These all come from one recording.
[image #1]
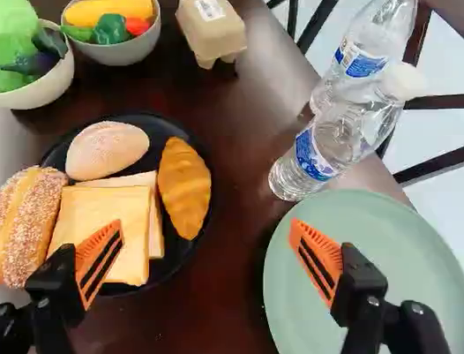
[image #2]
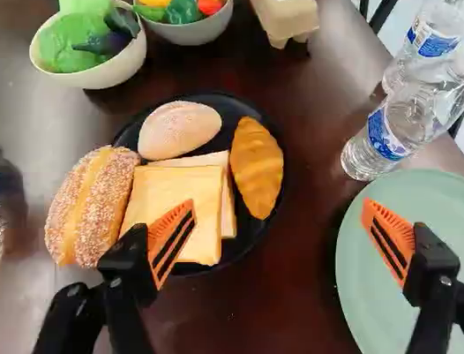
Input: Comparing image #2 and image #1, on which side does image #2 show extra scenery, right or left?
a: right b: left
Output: b
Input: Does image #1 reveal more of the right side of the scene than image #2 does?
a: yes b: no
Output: a
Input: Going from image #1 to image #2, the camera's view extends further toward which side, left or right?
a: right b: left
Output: b
